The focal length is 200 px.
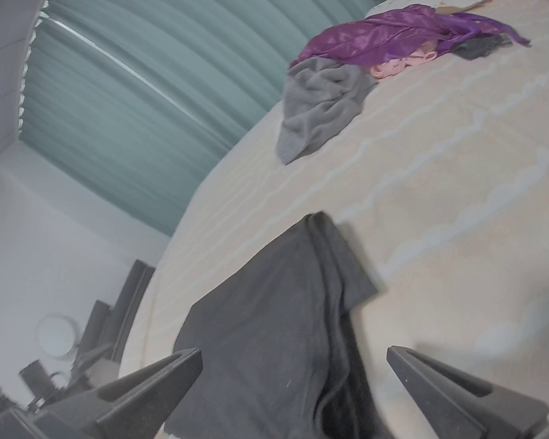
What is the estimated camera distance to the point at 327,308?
13.3 cm

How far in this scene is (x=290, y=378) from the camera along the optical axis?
0.12 metres

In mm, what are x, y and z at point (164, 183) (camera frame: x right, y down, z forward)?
(-1129, -392, 1987)

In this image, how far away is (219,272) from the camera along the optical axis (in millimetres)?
342

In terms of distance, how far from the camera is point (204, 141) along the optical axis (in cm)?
166.7

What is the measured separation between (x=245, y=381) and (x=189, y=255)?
496 mm

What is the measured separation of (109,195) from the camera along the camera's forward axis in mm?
2067

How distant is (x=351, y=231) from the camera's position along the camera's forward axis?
0.18 metres

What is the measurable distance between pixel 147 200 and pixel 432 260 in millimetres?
2570

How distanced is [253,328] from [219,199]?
1.820 ft

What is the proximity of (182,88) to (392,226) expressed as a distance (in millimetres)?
1765

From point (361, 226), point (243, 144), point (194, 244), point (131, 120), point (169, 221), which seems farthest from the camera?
point (169, 221)

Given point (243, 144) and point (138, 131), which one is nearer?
point (243, 144)

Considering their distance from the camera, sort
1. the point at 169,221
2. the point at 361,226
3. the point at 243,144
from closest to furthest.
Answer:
the point at 361,226 < the point at 243,144 < the point at 169,221

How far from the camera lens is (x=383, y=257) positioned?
0.452ft

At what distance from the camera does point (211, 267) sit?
0.39 m

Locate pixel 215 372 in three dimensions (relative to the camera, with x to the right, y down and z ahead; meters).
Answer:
(-0.067, 0.163, 0.180)

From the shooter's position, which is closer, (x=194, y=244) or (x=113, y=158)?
(x=194, y=244)

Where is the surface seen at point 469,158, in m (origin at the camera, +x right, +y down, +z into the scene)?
(0.154, -0.056, 0.122)

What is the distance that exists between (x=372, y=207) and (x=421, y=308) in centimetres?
10.0

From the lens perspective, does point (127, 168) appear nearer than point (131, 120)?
No

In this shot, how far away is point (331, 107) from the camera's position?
0.978ft

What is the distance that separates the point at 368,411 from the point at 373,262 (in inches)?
4.03
